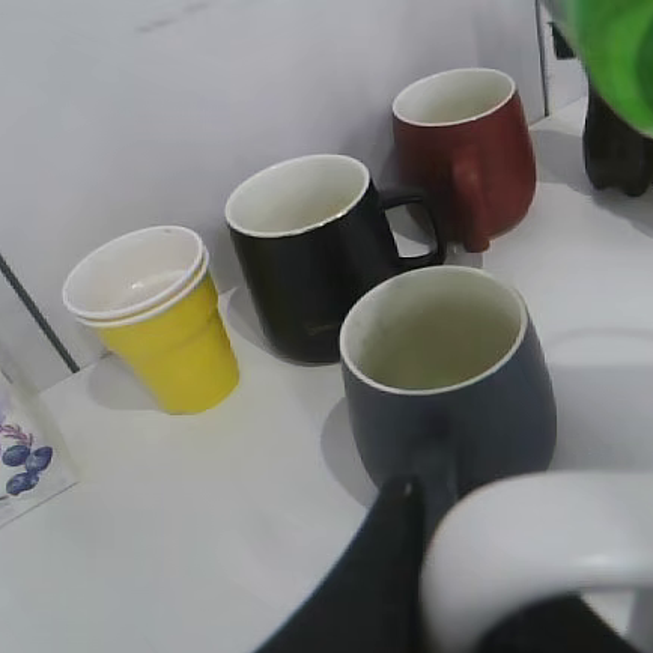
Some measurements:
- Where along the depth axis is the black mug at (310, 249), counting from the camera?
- 37.7 cm
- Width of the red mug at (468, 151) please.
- 8.6 cm
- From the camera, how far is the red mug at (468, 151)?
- 43.6 cm
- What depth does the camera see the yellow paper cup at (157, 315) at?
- 35.8 cm
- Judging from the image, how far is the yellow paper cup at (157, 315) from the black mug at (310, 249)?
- 8.1 cm
